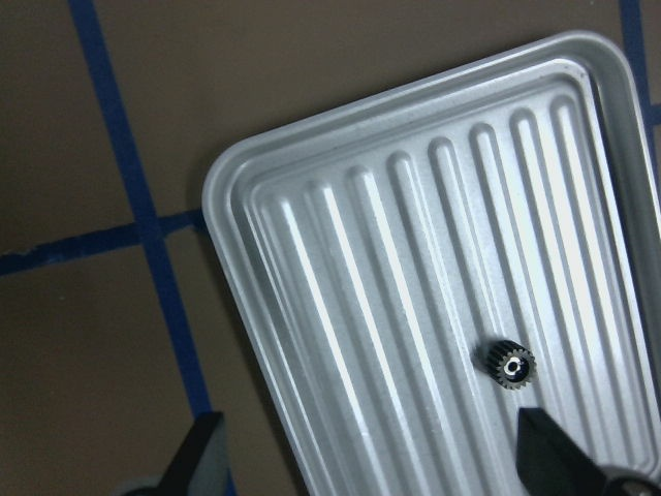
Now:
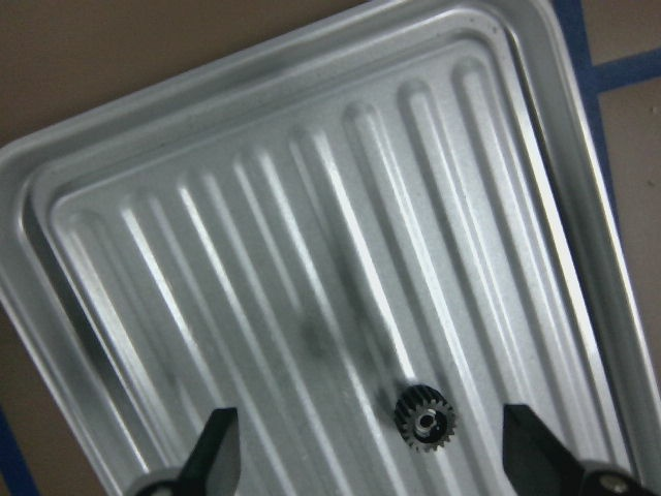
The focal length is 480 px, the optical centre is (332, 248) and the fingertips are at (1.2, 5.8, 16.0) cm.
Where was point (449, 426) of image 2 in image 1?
[531, 370]
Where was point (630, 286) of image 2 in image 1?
out of view
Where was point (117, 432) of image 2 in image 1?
[279, 361]
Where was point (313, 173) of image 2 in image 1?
[443, 174]
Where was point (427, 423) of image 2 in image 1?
[513, 367]
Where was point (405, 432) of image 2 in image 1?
[498, 373]
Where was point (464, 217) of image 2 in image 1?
[550, 213]
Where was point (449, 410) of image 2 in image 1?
[531, 358]
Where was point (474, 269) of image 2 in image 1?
[554, 252]
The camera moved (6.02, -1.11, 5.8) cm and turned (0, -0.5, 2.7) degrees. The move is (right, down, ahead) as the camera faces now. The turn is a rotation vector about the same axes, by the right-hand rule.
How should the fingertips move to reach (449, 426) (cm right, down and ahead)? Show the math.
Same point in image 1: (531, 370)
Lens distortion: small
Corrected for the turn = (531, 370) rotated by (0, 0.5, -2.7) degrees = (541, 361)
Parallax in x = 541 - 449 = 92 px
Pixels from centre = 541 - 332 = 209 px
Depth = (focal length * move right - pixels from centre * move ahead) / parallax = (480 * 6.02 - 209 * 5.8) / 92 = (2889.6 - 1212.2) / 92 = 1677.4 / 92 = 18.2 cm
Right of the camera = (x - centre x) * depth / focal length = (449 - 332) * 18.2 / 480 = 4.4 cm
Down from the camera = (y - centre y) * depth / focal length = (426 - 248) * 18.2 / 480 = 6.7 cm
From the fingertips = (right, down, depth) - fingertips = (4.4, 6.7, 18.2) - (1.2, 5.8, 16.0) = (3.2, 0.9, 2.2) cm
Is that point where the fingertips would close? no
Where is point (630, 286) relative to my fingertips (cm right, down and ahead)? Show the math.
Same point in image 1: out of view, so can't triangulate
Estimated depth: about 18.4 cm
Right of the camera = (x - centre x) * depth / focal length = (630 - 332) * 18.4 / 480 = 11.4 cm
Down from the camera = (y - centre y) * depth / focal length = (286 - 248) * 18.4 / 480 = 1.5 cm
From the fingertips = (right, down, depth) - fingertips = (11.4, 1.5, 18.4) - (1.2, 5.8, 16.0) = (10.2, -4.3, 2.4) cm
Is that point where the fingertips would close? no
